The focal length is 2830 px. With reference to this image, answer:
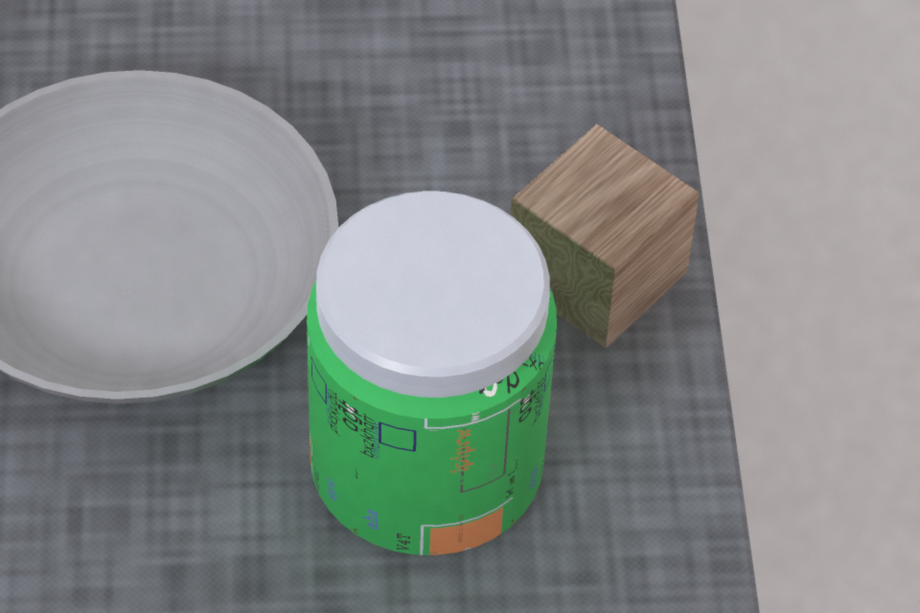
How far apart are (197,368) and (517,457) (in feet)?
0.427

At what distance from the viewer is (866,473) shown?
173.7cm

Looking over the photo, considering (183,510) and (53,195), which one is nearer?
(183,510)

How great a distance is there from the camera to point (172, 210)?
1030mm

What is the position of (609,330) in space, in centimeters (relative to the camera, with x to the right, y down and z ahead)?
(5.3, 0.9, 99.6)

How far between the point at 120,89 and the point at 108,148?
22 millimetres

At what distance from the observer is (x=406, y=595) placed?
94.1 cm

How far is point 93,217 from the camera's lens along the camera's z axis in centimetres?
102.7

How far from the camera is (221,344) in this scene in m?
0.992

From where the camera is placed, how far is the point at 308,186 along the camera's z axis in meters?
1.009

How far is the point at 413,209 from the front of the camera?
90.3 cm

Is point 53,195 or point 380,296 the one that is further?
point 53,195

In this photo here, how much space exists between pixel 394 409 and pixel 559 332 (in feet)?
0.463

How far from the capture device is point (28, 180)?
1024mm

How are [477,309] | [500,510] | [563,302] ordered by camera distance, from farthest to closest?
[563,302]
[500,510]
[477,309]

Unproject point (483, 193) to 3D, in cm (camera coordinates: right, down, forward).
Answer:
(0.9, -4.2, 104.4)

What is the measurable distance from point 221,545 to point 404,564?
62 millimetres
